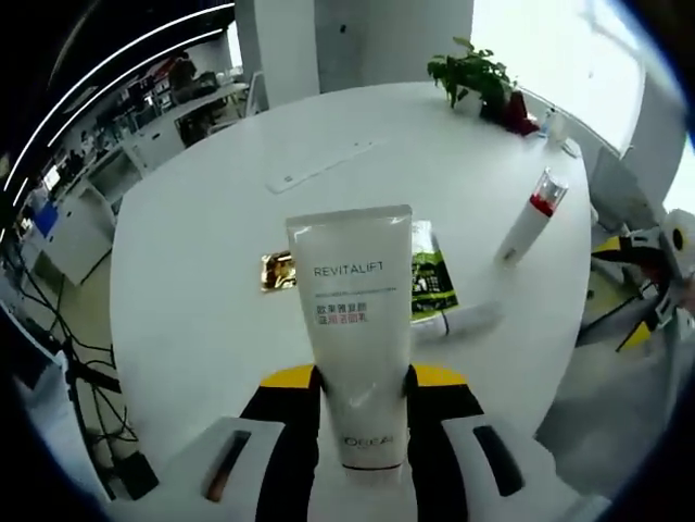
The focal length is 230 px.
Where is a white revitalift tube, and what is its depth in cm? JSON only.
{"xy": [354, 326], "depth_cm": 9.8}
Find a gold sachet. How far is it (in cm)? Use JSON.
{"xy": [278, 269], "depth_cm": 31.2}
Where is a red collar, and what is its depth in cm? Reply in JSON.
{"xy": [540, 203], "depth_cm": 20.3}
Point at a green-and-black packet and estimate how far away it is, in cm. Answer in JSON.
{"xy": [431, 272], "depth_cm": 30.0}
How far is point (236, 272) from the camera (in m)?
0.313
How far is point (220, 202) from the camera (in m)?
0.413
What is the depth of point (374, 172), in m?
0.445
